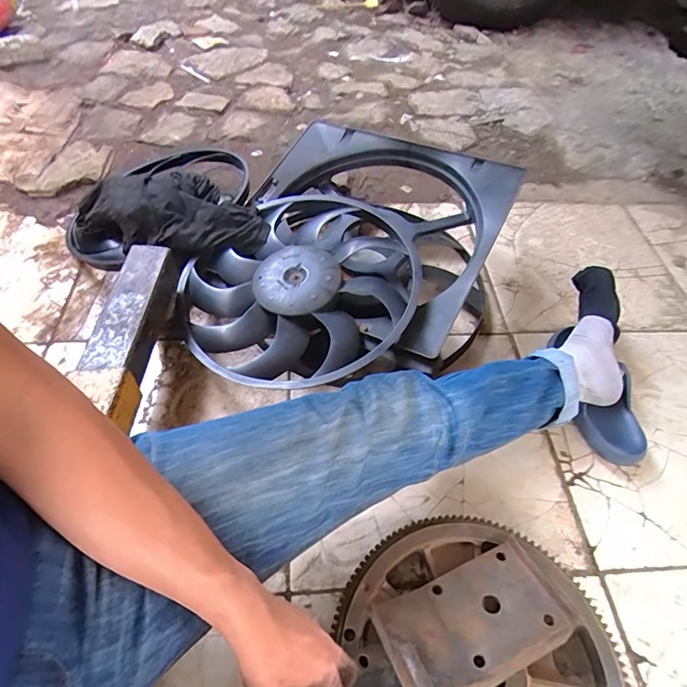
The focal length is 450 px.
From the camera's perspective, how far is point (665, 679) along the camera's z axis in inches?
20.58

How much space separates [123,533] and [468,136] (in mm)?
1275

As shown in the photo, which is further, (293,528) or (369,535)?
(369,535)

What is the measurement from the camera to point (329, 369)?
65.8cm

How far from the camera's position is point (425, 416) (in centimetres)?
51.8

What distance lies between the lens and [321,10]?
5.669 ft

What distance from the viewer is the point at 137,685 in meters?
0.324

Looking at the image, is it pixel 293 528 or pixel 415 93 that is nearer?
pixel 293 528

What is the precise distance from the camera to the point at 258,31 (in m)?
1.637

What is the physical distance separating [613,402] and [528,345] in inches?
7.00

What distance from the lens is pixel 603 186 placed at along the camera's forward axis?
111.9 cm

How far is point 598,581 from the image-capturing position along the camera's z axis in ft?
1.929

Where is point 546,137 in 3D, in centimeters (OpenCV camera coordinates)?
(57.2, -58.1, 127.2)

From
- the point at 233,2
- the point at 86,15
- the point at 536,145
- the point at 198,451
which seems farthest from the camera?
the point at 233,2

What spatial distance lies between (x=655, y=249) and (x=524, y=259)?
1.018 ft

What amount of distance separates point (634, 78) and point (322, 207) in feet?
4.150

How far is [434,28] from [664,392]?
4.539ft

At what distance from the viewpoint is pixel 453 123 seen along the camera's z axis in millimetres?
1254

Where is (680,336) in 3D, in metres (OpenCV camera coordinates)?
(0.636, -0.013, 0.853)

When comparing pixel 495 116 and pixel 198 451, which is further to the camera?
pixel 495 116

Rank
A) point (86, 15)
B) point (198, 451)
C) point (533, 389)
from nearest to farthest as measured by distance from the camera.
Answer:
point (198, 451), point (533, 389), point (86, 15)

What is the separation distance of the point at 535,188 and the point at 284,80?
2.796 ft

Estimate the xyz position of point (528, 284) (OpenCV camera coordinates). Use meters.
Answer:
(0.379, -0.120, 0.927)
